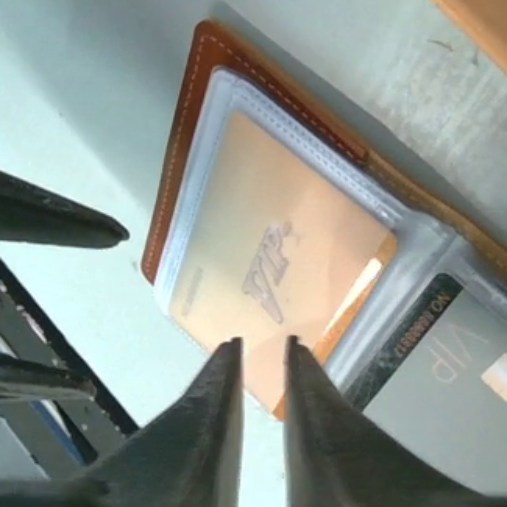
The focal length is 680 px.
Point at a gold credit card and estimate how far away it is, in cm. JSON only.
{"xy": [289, 251], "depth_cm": 17.5}
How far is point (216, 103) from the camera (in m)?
0.170
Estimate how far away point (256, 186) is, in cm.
17.2
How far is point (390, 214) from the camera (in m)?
0.151
